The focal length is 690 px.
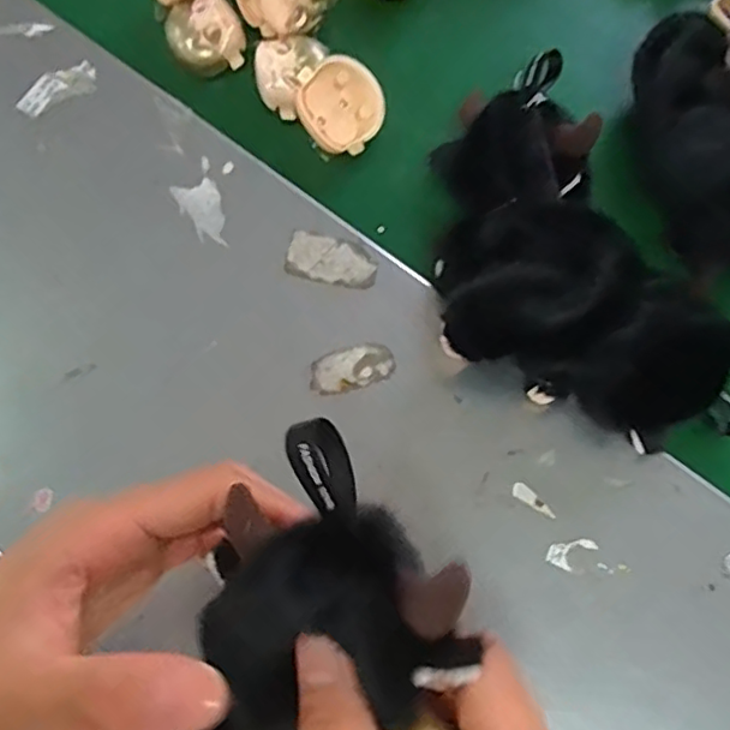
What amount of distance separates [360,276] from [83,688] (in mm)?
246

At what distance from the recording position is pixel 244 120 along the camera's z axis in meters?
0.438

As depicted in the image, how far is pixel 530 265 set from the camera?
0.318 m

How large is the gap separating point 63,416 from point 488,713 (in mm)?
260

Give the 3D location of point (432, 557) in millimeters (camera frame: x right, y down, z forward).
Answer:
(32, 91, 317)

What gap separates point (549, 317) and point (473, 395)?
0.057m

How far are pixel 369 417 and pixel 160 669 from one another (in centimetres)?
18.6

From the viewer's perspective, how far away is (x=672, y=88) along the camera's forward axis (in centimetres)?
37.8

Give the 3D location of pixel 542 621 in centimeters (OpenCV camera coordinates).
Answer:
(8.2, 11.9, 30.9)

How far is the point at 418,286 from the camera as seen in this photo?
36.4 centimetres

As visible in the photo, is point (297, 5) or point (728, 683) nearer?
point (728, 683)

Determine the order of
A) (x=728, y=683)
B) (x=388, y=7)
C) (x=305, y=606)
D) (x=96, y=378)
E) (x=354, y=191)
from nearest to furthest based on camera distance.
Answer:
(x=305, y=606) → (x=728, y=683) → (x=96, y=378) → (x=354, y=191) → (x=388, y=7)

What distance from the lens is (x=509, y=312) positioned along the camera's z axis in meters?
0.313

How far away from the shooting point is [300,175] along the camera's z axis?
1.412 feet

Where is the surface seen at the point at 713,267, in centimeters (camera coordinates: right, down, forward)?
(18.3, -5.0, 36.7)

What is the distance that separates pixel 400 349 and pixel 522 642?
0.152 meters

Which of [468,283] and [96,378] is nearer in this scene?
[468,283]

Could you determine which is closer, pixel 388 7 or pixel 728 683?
pixel 728 683

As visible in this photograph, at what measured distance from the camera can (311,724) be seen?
18.3 cm

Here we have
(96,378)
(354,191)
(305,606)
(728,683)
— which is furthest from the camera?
(354,191)

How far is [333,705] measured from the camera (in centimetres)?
18.2

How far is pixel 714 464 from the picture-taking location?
35.4 centimetres

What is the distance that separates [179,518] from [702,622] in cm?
24.1
